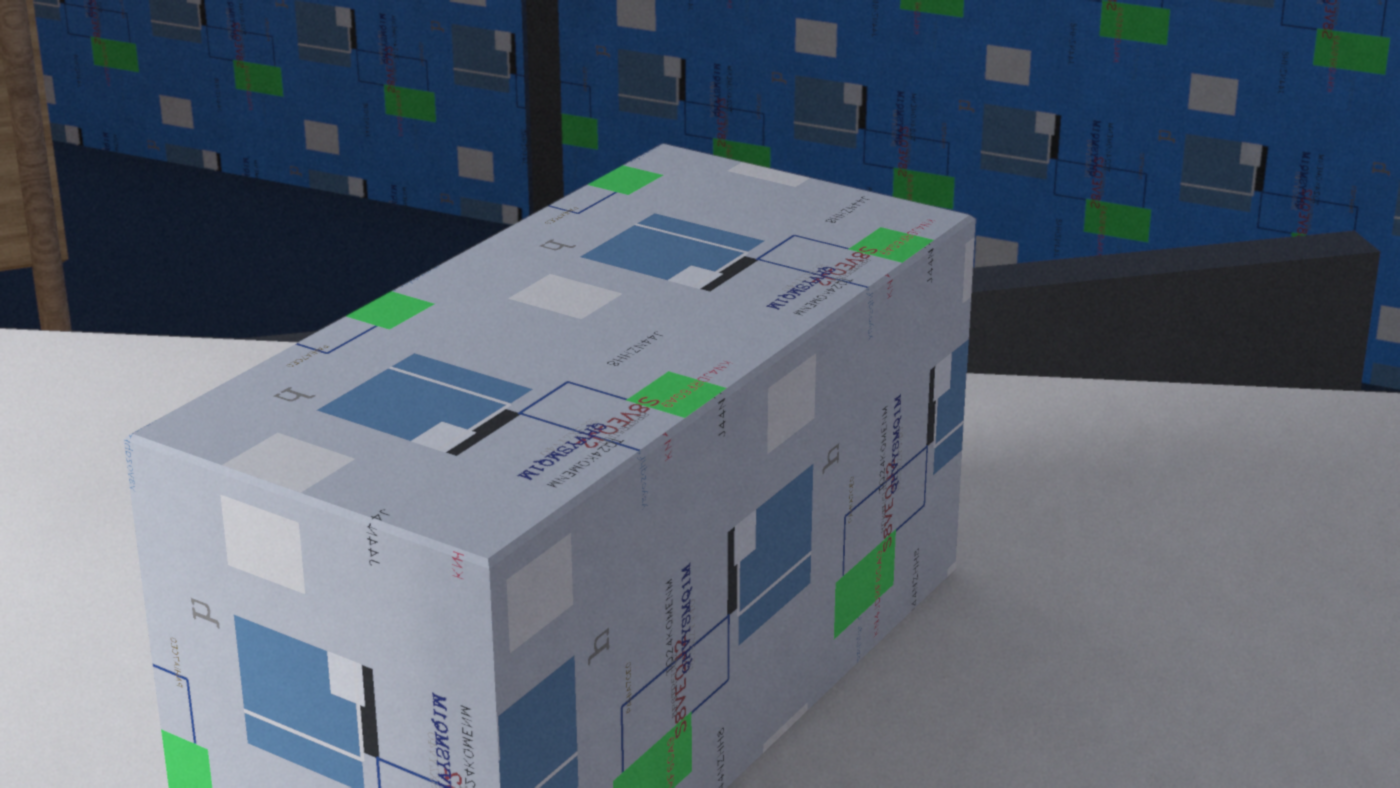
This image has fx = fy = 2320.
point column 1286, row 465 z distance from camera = 452mm
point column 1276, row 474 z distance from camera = 449mm
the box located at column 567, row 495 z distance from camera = 301mm
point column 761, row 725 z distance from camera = 363mm
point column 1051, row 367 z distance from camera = 828mm
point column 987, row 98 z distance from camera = 3254mm
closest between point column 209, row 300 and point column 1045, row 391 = point column 1045, row 391
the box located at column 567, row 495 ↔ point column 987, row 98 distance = 3014mm
